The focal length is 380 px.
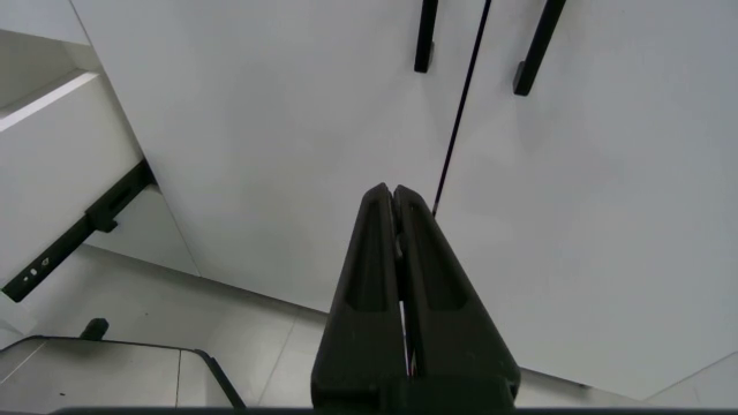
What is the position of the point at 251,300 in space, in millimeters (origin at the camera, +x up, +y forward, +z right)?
(-195, 796, -237)

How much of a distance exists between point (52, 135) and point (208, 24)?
22.6 centimetres

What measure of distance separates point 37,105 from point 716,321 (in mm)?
803

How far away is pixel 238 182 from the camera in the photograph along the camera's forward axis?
0.485m

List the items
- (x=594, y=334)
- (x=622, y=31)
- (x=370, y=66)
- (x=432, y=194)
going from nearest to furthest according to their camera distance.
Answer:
(x=622, y=31) < (x=370, y=66) < (x=432, y=194) < (x=594, y=334)

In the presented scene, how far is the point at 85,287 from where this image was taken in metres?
0.801

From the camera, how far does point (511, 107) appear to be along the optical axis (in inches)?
12.67

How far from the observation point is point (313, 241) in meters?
0.527

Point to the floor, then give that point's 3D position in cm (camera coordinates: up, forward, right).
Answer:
(208, 306), at (-20.4, 78.5, -32.6)

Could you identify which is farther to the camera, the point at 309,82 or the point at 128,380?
the point at 128,380

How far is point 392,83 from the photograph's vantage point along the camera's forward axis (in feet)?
1.092

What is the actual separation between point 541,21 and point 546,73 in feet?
0.165

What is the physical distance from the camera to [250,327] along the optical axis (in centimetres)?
75.7

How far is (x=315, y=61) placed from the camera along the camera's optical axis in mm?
337

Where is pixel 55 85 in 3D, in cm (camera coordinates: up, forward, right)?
(15.0, 45.0, -37.2)

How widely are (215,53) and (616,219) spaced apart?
0.432m

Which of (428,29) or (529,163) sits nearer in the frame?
(428,29)

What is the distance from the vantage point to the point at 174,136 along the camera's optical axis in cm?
45.9
